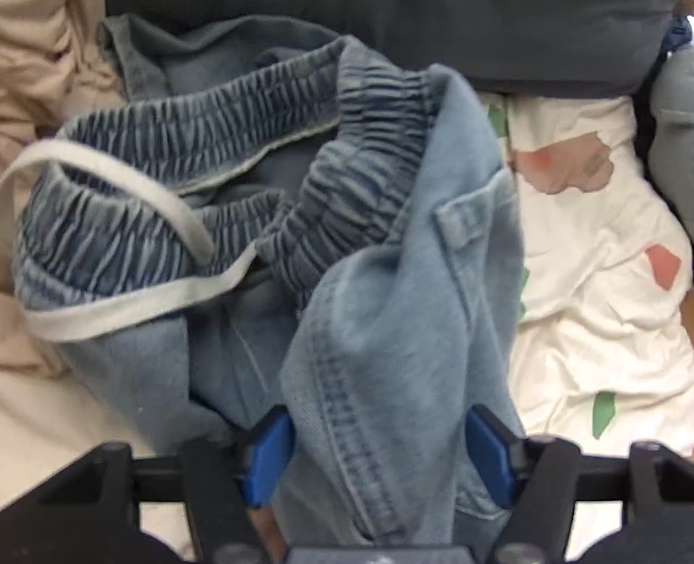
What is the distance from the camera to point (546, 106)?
1.577 feet

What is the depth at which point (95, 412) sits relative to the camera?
0.214m

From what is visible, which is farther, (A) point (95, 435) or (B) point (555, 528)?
(A) point (95, 435)

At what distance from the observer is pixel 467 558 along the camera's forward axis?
0.189 feet

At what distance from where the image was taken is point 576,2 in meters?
0.367

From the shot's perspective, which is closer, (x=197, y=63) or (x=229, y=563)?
(x=229, y=563)

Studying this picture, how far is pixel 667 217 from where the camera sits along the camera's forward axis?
1.608ft

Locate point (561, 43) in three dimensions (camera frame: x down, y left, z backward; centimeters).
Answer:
(-24.4, -21.1, -40.6)

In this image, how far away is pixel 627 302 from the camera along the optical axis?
0.455m

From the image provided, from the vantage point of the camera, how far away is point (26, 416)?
0.194 metres

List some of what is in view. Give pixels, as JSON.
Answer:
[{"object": "jeans", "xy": [385, 260]}]

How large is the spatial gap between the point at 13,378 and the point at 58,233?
11.8 centimetres

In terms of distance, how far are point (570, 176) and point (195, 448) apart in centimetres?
49.1

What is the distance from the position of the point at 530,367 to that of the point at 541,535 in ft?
1.108

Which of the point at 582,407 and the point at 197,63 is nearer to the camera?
the point at 197,63

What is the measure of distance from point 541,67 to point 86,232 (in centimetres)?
45.5

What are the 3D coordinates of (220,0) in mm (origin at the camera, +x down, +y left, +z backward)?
(-200, 93, -292)

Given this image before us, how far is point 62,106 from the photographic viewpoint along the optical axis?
22.1 centimetres
